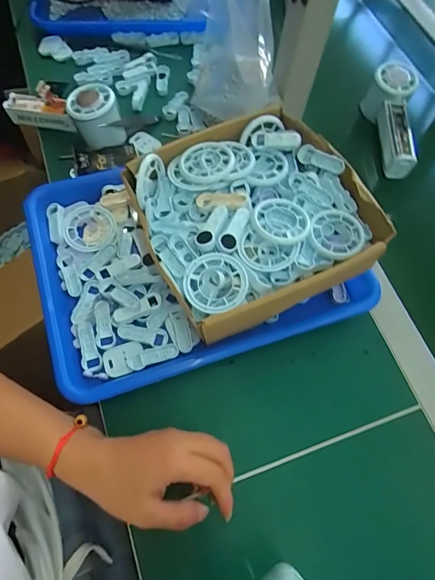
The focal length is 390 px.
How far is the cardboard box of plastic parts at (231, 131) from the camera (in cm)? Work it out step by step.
Opposite edges: (155, 266), (352, 167)
Actual size ~ 22.9 cm
Size in pixels = sqrt((352 - 155)**2 + (266 - 167)**2) = 220 px
Depth = focal length * actual size / size in pixels = 390 * 22.9 / 220 = 40.6 cm
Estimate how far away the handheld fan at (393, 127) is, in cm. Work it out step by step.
Opposite edges: (391, 60), (389, 179)
Actual size ~ 15.6 cm
Size in pixels = sqrt((391 - 389)**2 + (179 - 60)**2) = 119 px
Depth = focal length * actual size / size in pixels = 390 * 15.6 / 119 = 51.1 cm
